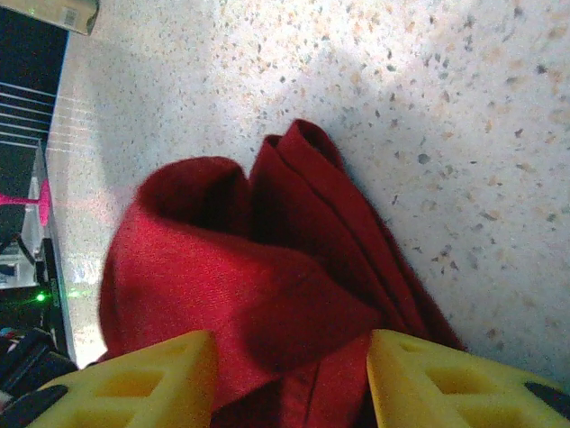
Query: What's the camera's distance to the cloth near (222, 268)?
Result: 9.4 centimetres
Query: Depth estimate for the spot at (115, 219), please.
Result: 29.9 centimetres
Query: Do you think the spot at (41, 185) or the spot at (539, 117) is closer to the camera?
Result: the spot at (539, 117)
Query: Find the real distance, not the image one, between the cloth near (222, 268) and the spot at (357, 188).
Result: 5.3 centimetres
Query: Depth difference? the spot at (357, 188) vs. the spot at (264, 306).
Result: 2.9 centimetres
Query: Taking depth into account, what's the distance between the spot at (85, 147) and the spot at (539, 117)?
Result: 41.1 centimetres
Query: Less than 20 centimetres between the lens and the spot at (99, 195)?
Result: no
